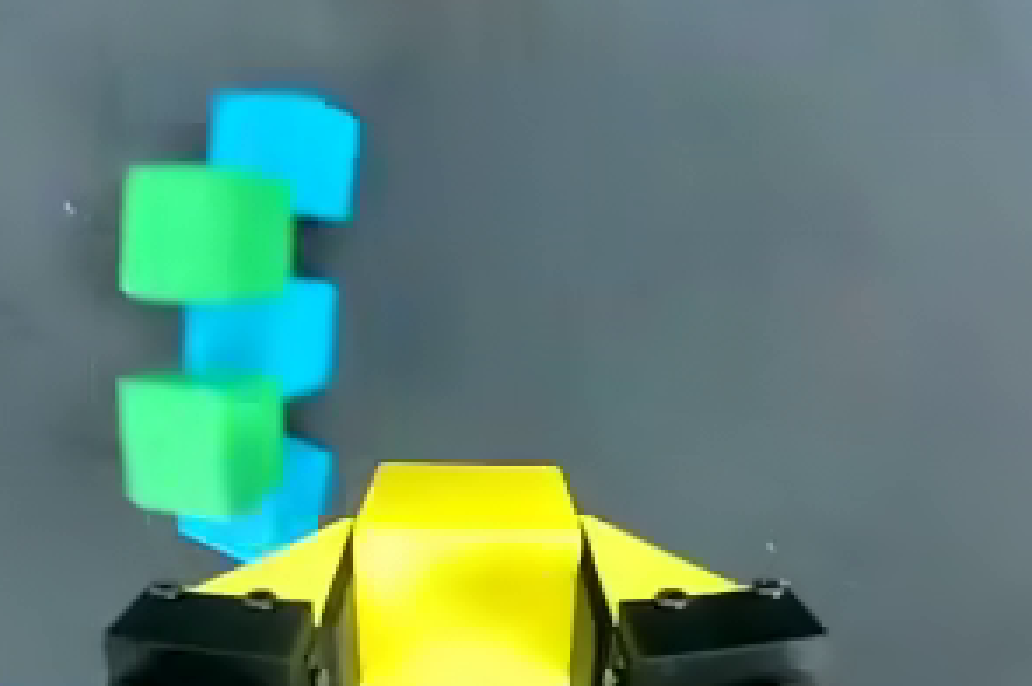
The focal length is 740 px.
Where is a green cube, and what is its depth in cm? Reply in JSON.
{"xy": [201, 225], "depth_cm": 15.3}
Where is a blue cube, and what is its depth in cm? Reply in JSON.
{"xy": [295, 505], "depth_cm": 19.1}
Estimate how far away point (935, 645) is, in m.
0.167
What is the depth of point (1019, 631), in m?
0.160
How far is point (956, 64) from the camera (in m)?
0.172
